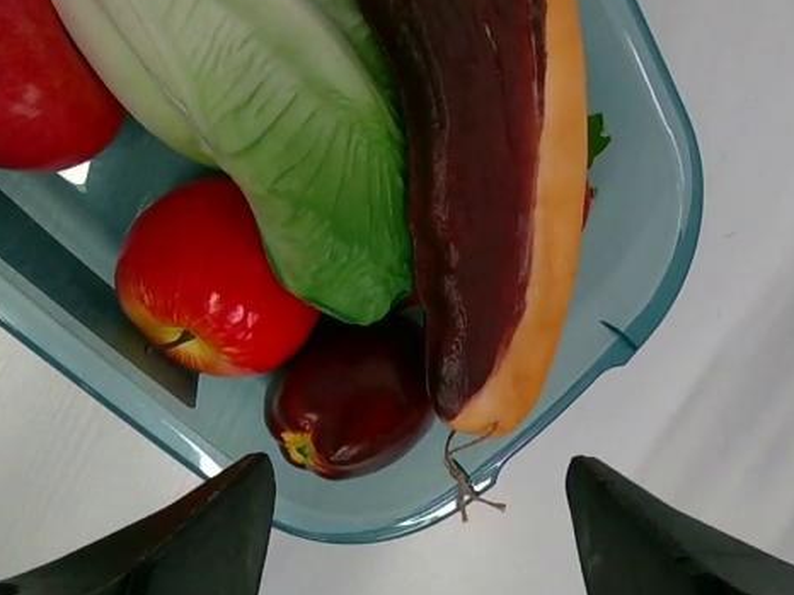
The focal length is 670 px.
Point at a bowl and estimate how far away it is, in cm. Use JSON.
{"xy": [24, 241], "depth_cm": 24.0}
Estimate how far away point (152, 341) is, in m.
0.259
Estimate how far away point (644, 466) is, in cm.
45.3
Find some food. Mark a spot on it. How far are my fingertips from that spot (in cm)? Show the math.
Where the fingertips would meet: pixel (425, 474), depth: about 14.9 cm
Food: pixel (198, 287), depth: about 23.9 cm
Forward = object depth - fingertip depth = 23.9 - 14.9 = 9.0 cm
Right of the fingertips: about -8.3 cm
Down from the fingertips: about -5.6 cm
Total distance = sqrt(forward^2 + right^2 + down^2) = sqrt(9.0^2 + (-8.3)^2 + (-5.6)^2) = 13.5 cm
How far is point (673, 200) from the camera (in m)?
0.294
